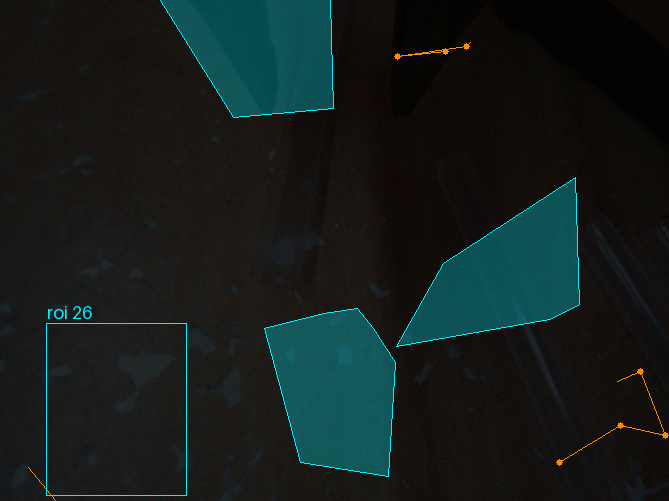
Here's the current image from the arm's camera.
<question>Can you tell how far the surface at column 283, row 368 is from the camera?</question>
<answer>About 84mm.</answer>
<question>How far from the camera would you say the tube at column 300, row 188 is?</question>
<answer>About 104mm.</answer>
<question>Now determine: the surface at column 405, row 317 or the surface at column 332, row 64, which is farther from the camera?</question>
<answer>The surface at column 332, row 64.</answer>
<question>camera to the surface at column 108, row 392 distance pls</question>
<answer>About 73mm.</answer>
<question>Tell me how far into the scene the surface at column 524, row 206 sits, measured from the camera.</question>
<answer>About 126mm.</answer>
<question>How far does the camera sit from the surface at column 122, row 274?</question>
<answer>About 82mm.</answer>
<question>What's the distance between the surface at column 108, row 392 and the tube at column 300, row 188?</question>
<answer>About 80mm.</answer>
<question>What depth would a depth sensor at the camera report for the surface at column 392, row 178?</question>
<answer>About 115mm.</answer>
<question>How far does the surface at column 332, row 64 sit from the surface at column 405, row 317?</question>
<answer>About 107mm.</answer>
